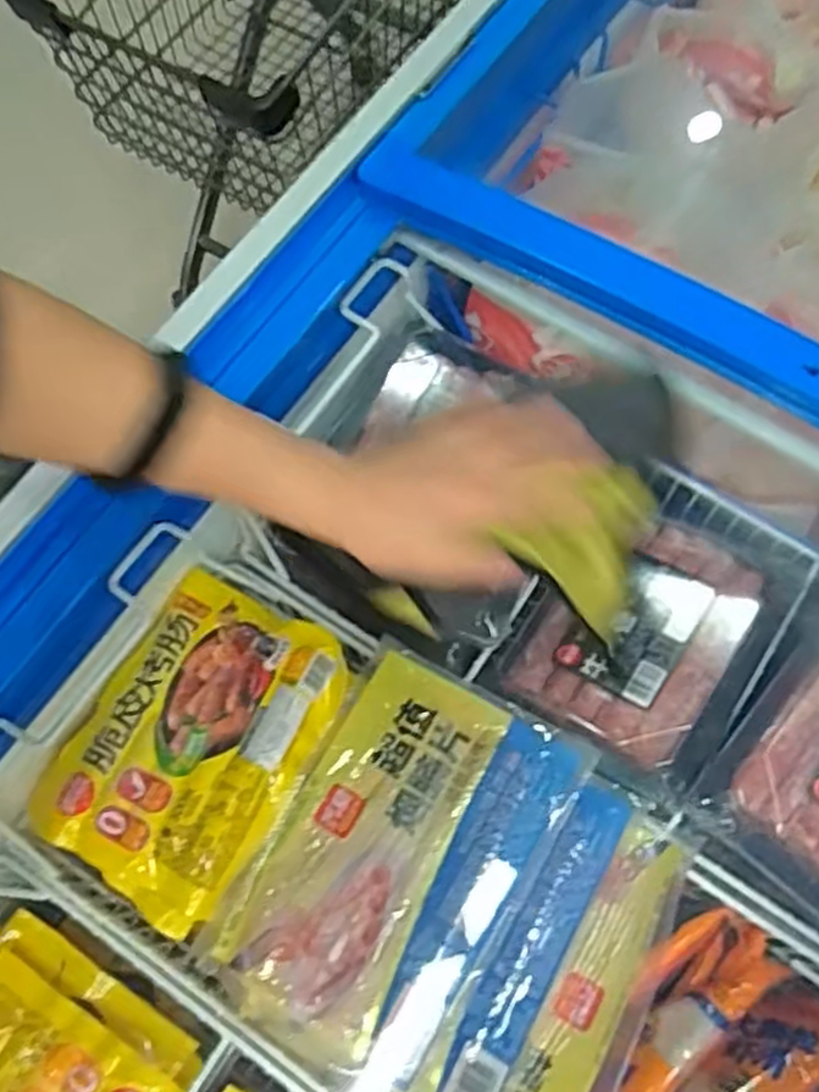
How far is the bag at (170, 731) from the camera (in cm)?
62.4
